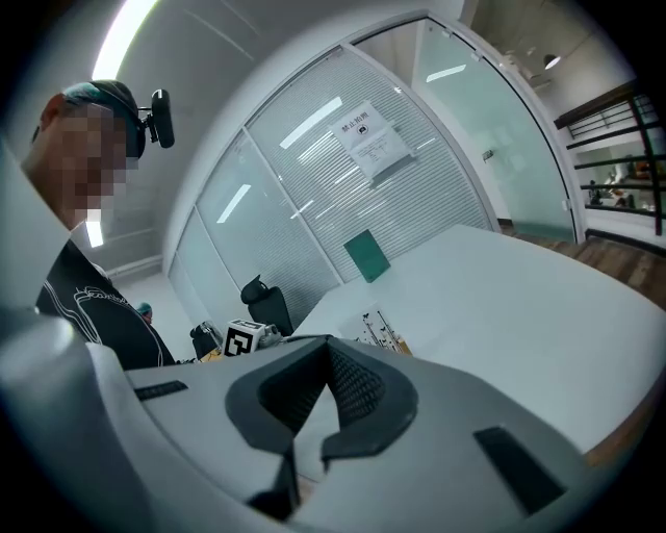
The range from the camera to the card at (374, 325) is 27.5 centimetres.
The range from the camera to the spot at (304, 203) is 109.5 centimetres.
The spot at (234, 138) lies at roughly 110.5 centimetres from the camera.
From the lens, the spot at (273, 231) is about 124.8 centimetres away.
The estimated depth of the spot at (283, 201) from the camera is 114.2 centimetres.
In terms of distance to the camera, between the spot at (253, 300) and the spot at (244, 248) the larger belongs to the spot at (244, 248).
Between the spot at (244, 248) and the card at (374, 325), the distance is 149.7 centimetres.
